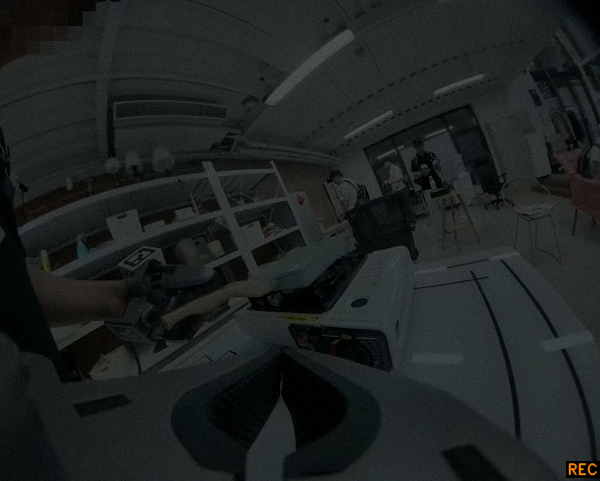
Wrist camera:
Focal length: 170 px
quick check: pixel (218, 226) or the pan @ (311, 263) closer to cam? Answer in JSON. {"value": "pan @ (311, 263)"}
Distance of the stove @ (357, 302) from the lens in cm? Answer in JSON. {"value_cm": 21}
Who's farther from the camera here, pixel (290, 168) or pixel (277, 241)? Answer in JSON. {"value": "pixel (290, 168)"}
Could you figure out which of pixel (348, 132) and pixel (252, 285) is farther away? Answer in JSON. {"value": "pixel (348, 132)"}
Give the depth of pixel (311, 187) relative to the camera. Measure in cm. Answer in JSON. {"value_cm": 431}
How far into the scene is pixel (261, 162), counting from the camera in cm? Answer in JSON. {"value_cm": 318}
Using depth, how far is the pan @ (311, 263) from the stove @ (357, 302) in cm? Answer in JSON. {"value_cm": 10}
